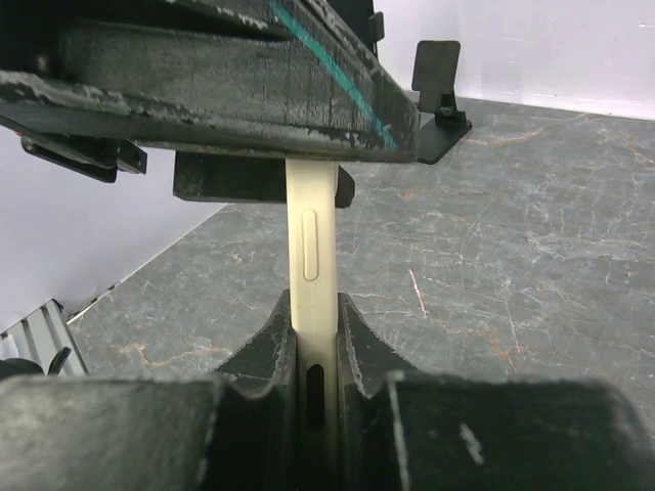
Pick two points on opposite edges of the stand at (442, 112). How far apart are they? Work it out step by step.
Physical size ≈ 15.2 cm
Opposite edges: (437, 41), (445, 153)
Size in pixels = √((445 − 437)² + (153 − 41)²) = 112 px
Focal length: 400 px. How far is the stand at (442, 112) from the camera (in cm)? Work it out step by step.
Depth = focal length × physical size ÷ size in pixels = 400 × 15.2 ÷ 112 = 54.3 cm
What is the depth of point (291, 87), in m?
0.08
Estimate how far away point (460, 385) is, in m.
0.03
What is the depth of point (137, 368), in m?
0.46
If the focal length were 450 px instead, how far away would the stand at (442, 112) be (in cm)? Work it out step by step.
Depth = focal length × physical size ÷ size in pixels = 450 × 15.2 ÷ 112 = 61.1 cm
